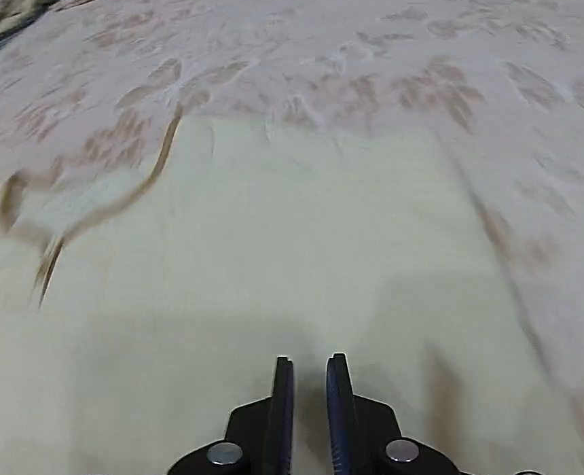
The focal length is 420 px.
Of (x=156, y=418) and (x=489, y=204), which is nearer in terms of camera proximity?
(x=156, y=418)

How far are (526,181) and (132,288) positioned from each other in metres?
0.249

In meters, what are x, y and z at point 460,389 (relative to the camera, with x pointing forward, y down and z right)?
(0.143, 0.057, 0.064)

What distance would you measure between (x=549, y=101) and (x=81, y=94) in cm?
51.9

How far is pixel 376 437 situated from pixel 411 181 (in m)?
0.165

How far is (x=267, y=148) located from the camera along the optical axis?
0.258 m

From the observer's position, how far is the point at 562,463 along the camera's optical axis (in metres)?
0.117

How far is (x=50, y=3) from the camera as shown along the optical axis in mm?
1281

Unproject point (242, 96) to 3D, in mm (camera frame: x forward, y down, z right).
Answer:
(371, -129, -46)

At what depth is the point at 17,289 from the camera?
23.0cm

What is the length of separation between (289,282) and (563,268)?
0.493ft

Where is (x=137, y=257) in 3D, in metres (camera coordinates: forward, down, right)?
(0.223, 0.010, -0.086)

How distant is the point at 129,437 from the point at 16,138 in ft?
1.447

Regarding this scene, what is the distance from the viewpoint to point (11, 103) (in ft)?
1.737

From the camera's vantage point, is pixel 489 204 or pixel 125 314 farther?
pixel 489 204

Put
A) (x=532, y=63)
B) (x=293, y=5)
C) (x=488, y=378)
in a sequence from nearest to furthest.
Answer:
(x=488, y=378) < (x=532, y=63) < (x=293, y=5)

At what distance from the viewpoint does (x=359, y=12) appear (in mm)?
492

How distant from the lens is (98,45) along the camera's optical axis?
0.610 metres

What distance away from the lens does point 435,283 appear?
0.176 meters

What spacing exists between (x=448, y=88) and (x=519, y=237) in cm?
17.6

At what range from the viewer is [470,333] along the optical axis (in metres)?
0.158

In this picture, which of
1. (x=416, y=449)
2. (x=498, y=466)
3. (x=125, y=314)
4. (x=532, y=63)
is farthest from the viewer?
(x=532, y=63)

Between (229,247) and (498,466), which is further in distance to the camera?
(229,247)
